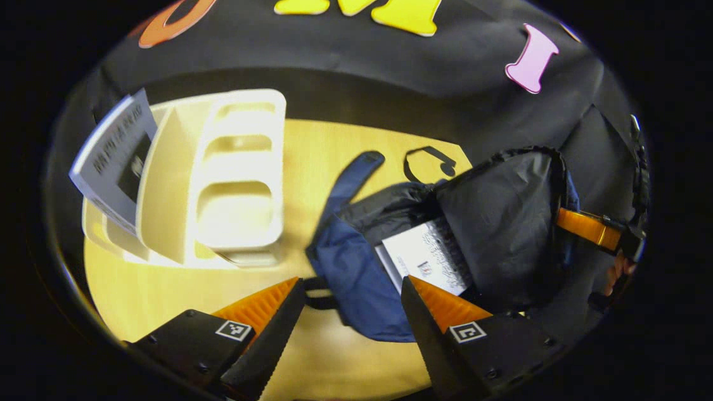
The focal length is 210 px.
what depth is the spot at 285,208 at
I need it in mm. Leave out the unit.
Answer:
341
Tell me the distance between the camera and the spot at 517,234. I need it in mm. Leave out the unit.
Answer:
203
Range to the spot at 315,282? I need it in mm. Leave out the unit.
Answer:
292
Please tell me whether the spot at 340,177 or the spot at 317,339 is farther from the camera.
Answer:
spot at 340,177
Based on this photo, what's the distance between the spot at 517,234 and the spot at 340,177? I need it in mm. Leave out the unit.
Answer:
329
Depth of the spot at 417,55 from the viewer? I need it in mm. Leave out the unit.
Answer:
293
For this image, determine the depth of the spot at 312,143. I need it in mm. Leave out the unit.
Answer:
423
